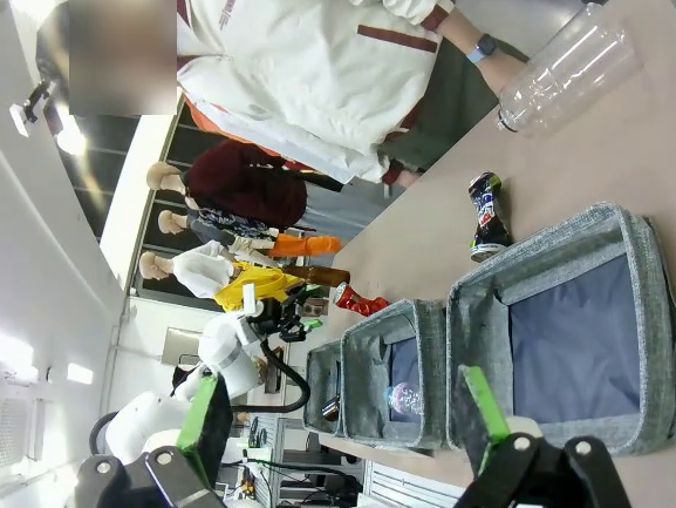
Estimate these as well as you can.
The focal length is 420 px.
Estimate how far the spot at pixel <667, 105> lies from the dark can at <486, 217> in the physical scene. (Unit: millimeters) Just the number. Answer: 298
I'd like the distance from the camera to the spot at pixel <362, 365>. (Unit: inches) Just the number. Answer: 33.3
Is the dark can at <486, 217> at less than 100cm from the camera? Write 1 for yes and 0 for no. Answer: 1
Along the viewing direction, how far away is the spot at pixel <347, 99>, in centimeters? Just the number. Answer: 77.4
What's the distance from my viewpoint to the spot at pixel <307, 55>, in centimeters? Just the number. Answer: 72.1
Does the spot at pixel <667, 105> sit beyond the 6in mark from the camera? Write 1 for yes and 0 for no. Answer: 1
